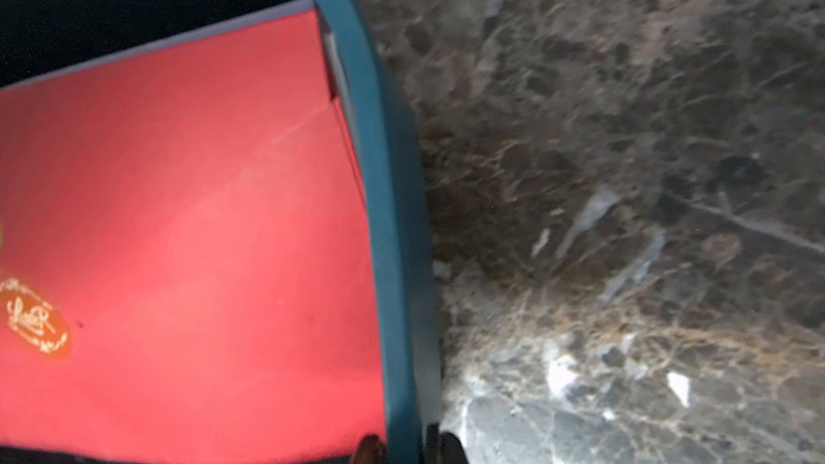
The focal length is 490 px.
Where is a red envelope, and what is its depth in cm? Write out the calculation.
Pixel: (68, 262)
Opposite edges: (11, 87), (103, 459)
Apparent size = √((103 − 11)² + (459 − 87)²) = 383 px
Actual size ≈ 10.7 cm
Distance = focal length × actual size / apparent size = 490 × 10.7 / 383 = 13.7 cm
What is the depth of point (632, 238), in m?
0.13
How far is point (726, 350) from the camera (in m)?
0.13
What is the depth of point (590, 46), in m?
0.14
